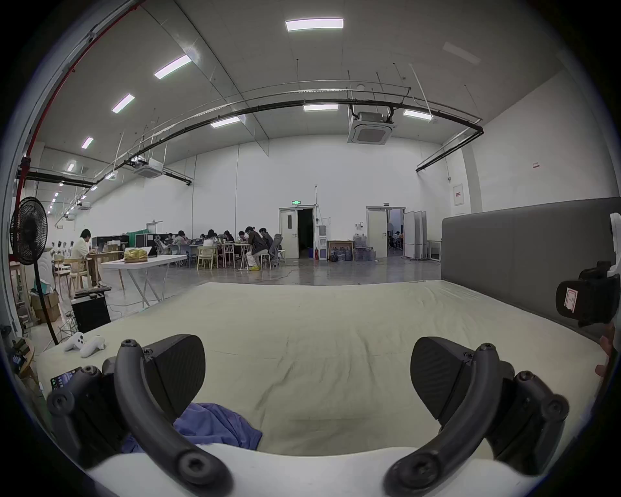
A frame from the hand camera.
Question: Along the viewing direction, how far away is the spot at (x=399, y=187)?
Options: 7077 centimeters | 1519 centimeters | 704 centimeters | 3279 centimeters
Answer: 704 centimeters

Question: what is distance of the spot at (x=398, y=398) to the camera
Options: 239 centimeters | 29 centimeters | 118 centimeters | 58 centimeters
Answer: 29 centimeters

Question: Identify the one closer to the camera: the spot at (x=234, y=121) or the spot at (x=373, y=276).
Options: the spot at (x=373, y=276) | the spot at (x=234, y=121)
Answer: the spot at (x=373, y=276)

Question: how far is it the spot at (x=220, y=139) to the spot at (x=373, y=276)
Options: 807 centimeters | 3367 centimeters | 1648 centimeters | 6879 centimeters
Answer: 807 centimeters

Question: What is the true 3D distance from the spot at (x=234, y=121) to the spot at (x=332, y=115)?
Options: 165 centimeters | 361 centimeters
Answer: 361 centimeters

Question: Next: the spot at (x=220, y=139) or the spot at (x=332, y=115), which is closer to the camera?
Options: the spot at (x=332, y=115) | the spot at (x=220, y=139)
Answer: the spot at (x=332, y=115)

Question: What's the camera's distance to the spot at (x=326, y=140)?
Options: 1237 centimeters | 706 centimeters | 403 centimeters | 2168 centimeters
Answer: 706 centimeters

